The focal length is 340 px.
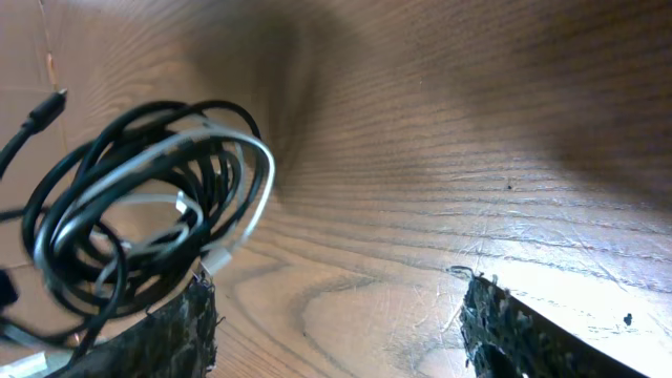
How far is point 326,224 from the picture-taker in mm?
214

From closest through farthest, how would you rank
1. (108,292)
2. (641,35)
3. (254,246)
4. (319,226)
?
(641,35), (108,292), (319,226), (254,246)

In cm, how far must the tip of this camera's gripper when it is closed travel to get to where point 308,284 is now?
14.5

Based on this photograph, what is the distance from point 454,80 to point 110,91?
0.518 meters

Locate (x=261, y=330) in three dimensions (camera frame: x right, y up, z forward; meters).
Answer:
(-0.060, -0.121, 0.288)

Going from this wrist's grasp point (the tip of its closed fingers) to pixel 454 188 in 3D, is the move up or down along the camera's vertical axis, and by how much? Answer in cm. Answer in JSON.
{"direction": "up", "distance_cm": 3.4}

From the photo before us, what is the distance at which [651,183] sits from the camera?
107mm

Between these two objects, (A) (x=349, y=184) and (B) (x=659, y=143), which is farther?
(A) (x=349, y=184)

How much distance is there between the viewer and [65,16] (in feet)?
2.045

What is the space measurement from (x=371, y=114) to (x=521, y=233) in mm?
90

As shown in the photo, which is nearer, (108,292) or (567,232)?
(567,232)

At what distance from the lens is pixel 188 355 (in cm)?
8.4

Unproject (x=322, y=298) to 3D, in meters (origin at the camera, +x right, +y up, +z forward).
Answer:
(-0.007, -0.074, 0.227)

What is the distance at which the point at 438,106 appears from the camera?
0.152 m

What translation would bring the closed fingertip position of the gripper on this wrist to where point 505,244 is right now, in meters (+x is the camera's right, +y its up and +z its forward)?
(0.072, 0.011, 0.046)

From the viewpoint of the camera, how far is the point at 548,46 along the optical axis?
120 mm

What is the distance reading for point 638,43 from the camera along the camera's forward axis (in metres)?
0.104

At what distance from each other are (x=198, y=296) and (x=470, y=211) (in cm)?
11.4

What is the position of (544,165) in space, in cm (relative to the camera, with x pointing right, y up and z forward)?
(7.9, 0.8, 12.7)

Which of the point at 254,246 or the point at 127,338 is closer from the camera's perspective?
the point at 127,338

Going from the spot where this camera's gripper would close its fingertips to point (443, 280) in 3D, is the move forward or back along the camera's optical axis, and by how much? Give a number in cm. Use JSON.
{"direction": "forward", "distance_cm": 6.8}

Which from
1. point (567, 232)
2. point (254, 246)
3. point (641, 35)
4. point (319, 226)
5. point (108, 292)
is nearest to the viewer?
point (641, 35)

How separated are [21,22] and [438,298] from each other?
103.5cm

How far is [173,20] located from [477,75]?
301mm

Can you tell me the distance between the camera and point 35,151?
2.515 ft

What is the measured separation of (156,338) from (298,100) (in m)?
0.170

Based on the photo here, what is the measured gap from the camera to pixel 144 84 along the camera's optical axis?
15.58 inches
